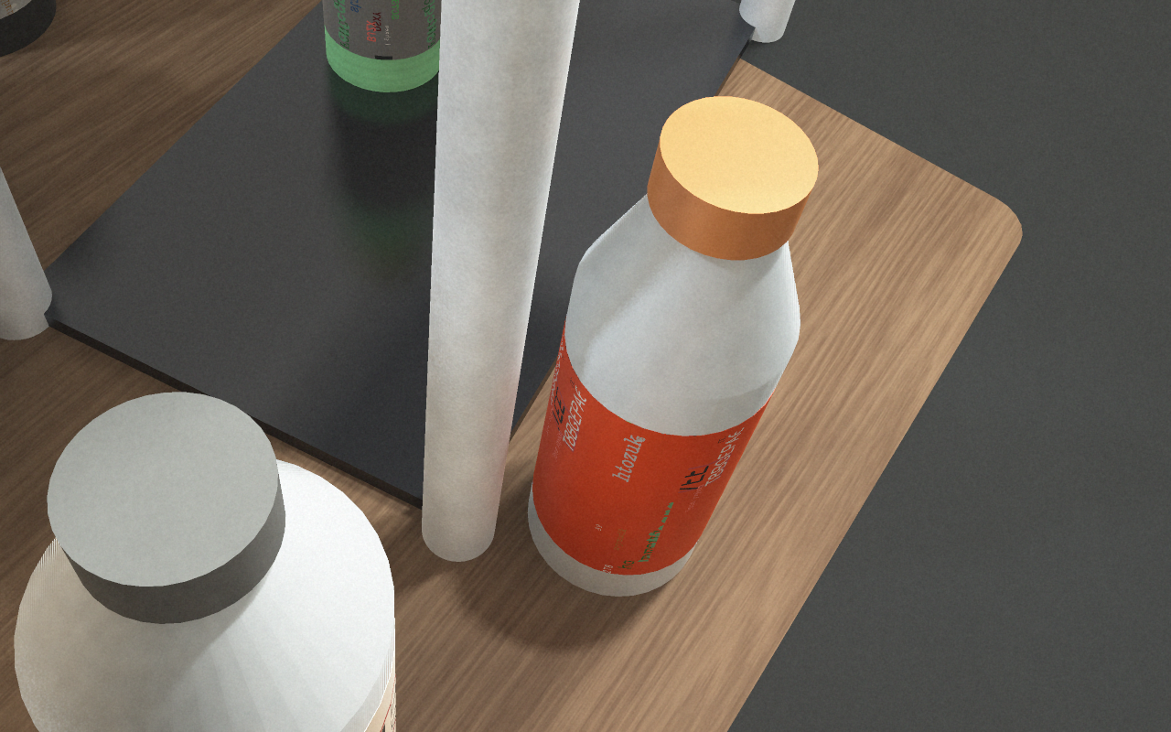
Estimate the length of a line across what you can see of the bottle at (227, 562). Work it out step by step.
Physical size ≈ 5.7 cm
Edge pixels: (38, 562), (388, 562)
Apparent size = 388 − 38 = 350 px
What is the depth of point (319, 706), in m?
0.18
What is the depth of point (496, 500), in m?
0.30
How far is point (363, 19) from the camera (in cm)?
38.0
